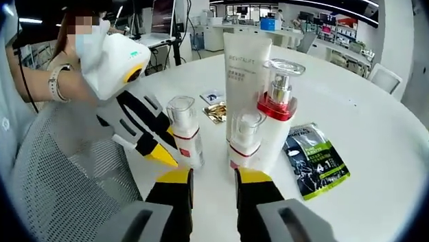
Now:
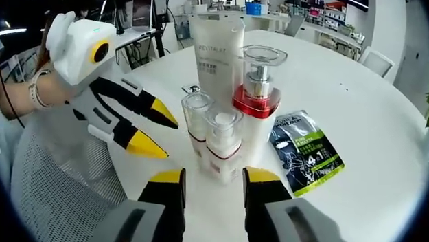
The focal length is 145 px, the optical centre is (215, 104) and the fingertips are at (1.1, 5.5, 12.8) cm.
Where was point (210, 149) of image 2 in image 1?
[232, 146]
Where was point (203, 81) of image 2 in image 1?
[231, 87]
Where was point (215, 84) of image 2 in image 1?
[242, 90]
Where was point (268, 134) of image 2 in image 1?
[285, 137]
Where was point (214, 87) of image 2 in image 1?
[241, 93]
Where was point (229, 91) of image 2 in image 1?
[255, 96]
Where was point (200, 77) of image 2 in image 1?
[227, 83]
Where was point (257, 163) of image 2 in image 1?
[272, 166]
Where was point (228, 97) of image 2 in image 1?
[254, 101]
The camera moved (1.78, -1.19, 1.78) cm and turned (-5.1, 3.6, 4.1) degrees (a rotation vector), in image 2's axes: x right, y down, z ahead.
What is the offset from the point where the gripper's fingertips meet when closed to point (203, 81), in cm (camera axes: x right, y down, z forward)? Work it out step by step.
In image 1: (231, 87)
Lens distortion: small
Corrected for the turn = (231, 87) rotated by (5.1, -3.6, -4.1) degrees = (220, 73)
Parallax in x = 220 − 203 = 17 px
Pixels from centre = 220 − 215 = 5 px
Depth = (focal length × move right − pixels from centre × move ahead) / parallax = (145 × 1.78 − 5 × 1.78) / 17 = (258.1 − 8.9) / 17 = 249.2 / 17 = 14.7 cm
Right of the camera = (x − centre x) × depth / focal length = (203 − 215) × 14.7 / 145 = -1.2 cm
Down from the camera = (y − centre y) × depth / focal length = (81 − 104) × 14.7 / 145 = -2.3 cm
Offset = (right, down, depth) − fingertips = (-1.2, -2.3, 14.7) − (1.1, 5.5, 12.8) = (-2.3, -7.8, 1.9) cm
Between the fingers? no
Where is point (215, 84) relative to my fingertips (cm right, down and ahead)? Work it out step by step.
In image 1: (242, 90)
Lens distortion: small
Corrected for the turn = (242, 90) rotated by (5.1, -3.6, -4.1) degrees = (231, 75)
Parallax in x = 231 − 215 = 16 px
Pixels from centre = 231 − 215 = 16 px
Depth = (focal length × move right − pixels from centre × move ahead) / parallax = (145 × 1.78 − 16 × 1.78) / 16 = (258.1 − 28.48) / 16 = 229.62 / 16 = 14.4 cm
Right of the camera = (x − centre x) × depth / focal length = (215 − 215) × 14.4 / 145 = 0.0 cm
Down from the camera = (y − centre y) × depth / focal length = (84 − 104) × 14.4 / 145 = -2.0 cm
Offset = (right, down, depth) − fingertips = (0.0, -2.0, 14.4) − (1.1, 5.5, 12.8) = (-1.1, -7.5, 1.6) cm
Between the fingers? no
